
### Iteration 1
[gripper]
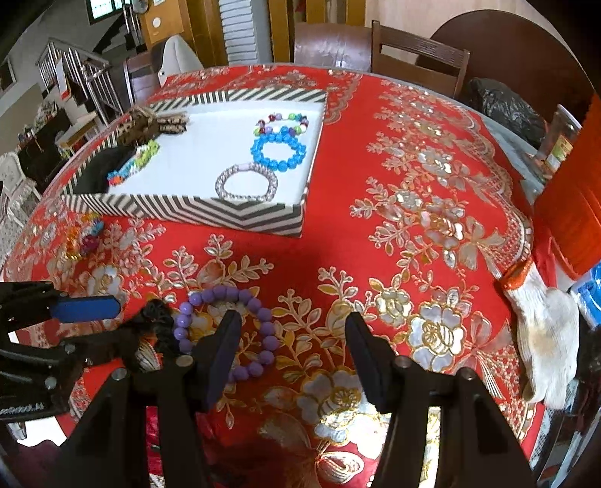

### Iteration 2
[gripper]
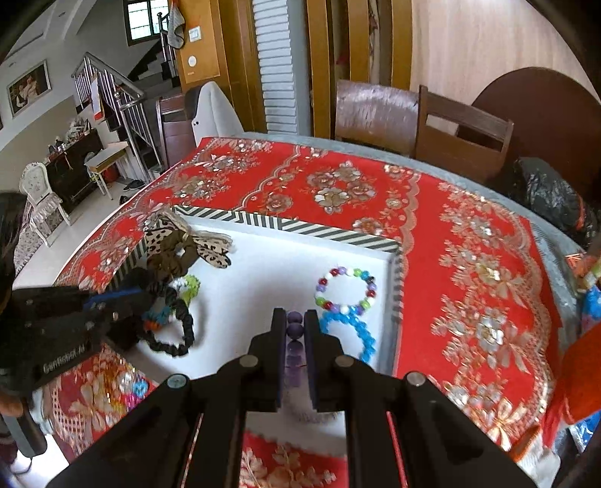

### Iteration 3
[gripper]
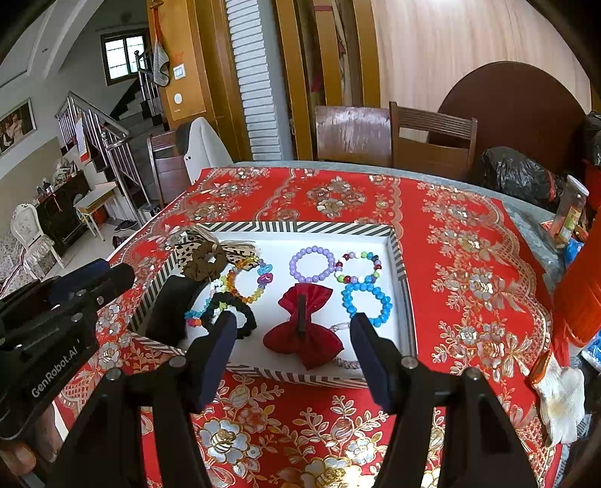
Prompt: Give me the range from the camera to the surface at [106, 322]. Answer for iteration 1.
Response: It's 13.3 cm away.

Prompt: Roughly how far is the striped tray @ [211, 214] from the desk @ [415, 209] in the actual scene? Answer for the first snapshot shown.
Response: approx 17.6 cm

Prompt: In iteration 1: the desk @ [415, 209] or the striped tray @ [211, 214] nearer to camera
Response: Should be the striped tray.

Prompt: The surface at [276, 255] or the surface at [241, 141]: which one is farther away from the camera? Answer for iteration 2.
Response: The surface at [241, 141] is farther.

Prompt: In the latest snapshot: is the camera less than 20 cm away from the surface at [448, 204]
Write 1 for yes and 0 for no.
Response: 0

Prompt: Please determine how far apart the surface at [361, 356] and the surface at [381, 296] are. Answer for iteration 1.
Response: Somewhere around 6.9 cm.

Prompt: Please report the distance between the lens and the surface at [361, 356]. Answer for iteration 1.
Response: Approximately 8.9 cm.

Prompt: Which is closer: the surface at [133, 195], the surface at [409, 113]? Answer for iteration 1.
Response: The surface at [133, 195] is closer.

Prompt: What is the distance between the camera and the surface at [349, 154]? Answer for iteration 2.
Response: Close to 46.7 cm.

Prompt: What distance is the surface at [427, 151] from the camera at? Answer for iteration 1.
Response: It's about 25.2 cm away.

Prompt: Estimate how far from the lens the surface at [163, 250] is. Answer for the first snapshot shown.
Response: It's roughly 17.1 cm from the lens.

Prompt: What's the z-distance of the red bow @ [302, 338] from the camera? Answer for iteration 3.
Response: 22.1 cm or so.

